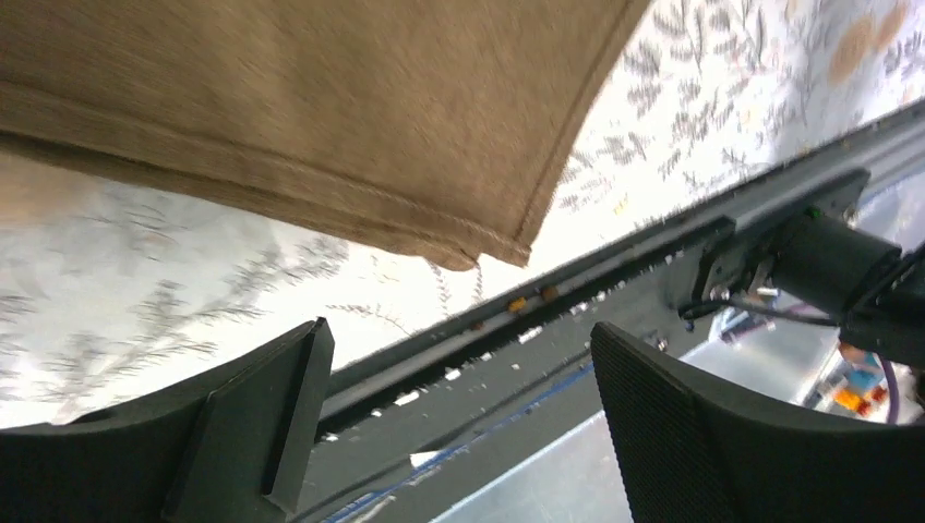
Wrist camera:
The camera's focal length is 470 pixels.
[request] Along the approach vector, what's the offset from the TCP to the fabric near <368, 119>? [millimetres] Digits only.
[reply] 45
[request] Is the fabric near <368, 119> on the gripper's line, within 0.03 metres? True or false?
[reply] False
